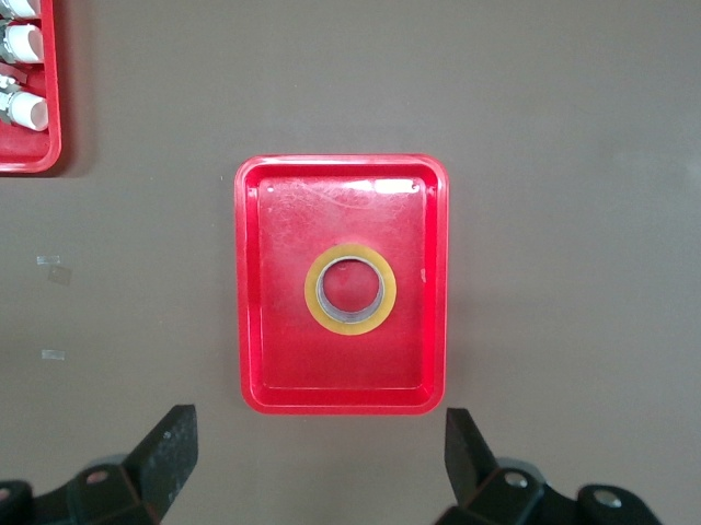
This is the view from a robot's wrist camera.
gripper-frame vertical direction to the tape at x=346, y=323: down
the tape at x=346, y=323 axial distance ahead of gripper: 349 millimetres
